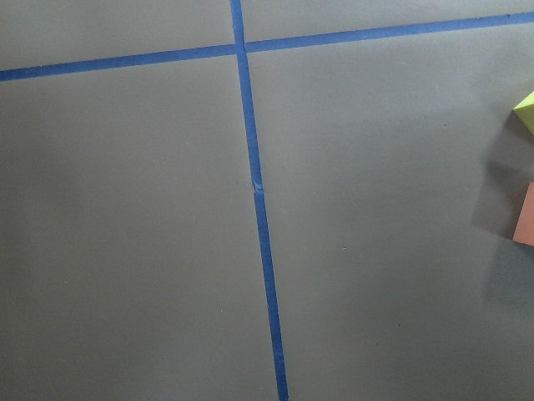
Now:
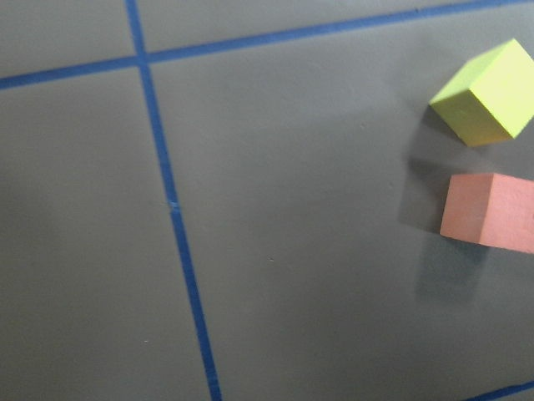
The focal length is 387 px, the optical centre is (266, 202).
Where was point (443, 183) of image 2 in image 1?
[520, 189]
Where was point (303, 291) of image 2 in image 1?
[371, 281]
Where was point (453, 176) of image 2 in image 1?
[531, 183]
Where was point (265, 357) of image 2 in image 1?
[329, 341]
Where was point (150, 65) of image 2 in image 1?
[247, 54]
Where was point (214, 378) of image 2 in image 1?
[280, 354]
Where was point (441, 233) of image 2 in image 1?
[514, 239]
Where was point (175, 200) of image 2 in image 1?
[260, 182]
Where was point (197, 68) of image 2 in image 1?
[291, 59]
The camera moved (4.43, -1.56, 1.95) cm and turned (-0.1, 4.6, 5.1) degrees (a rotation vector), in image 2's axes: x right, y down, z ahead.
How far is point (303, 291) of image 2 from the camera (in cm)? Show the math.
Match in image 1: (371, 281)
Lens distortion: small
Without the rotation = (371, 281) rotated by (0.1, -4.6, -5.1) degrees = (345, 271)
Parallax in x = 345 − 303 = 42 px
Pixels from centre = 345 − 266 = 79 px
Depth = (focal length × move right − pixels from centre × move ahead) / parallax = (387 × 4.43 − 79 × 1.95) / 42 = (1714.41 − 154.05) / 42 = 1560.36 / 42 = 37.2 cm
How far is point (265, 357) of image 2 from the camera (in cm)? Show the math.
Match in image 1: (329, 341)
Lens distortion: small
Without the rotation = (329, 341) rotated by (0.1, -4.6, -5.1) degrees = (309, 334)
Parallax in x = 309 − 265 = 44 px
Pixels from centre = 309 − 266 = 43 px
Depth = (focal length × move right − pixels from centre × move ahead) / parallax = (387 × 4.43 − 43 × 1.95) / 44 = (1714.41 − 83.85) / 44 = 1630.56 / 44 = 37.1 cm
